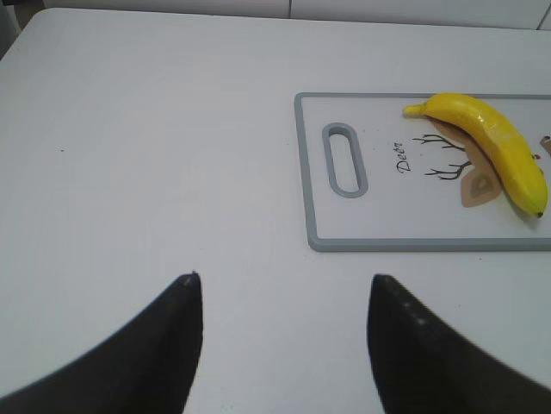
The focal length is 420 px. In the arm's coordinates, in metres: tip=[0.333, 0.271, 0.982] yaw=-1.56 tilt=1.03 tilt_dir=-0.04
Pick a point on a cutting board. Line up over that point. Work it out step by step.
Cutting board: pixel (410, 185)
Spot straight below the gripper: below the picture
Error right in the picture ≈ 0.151 m
Error up in the picture ≈ 0.232 m
Picture right, in the arm's axes = (cos(yaw), sin(yaw)) = (cos(-1.56), sin(-1.56)) = (0.011, -1.000)
Picture up, in the arm's axes = (-sin(yaw), cos(yaw)) = (1.000, 0.011)
Move = error right × picture right + error up × picture up = 0.151 × (0.011, -1.000) + 0.232 × (1.000, 0.011) = (0.234, -0.148) m
Goal = tip + move = (0.333, 0.271) + (0.234, -0.148) = (0.567, 0.123) m
Length of the move = √(0.234² + (-0.148)²) = 0.277 m
Lined up before the move (within 0.02 m)? 0.277 ≥ 0.02, so no
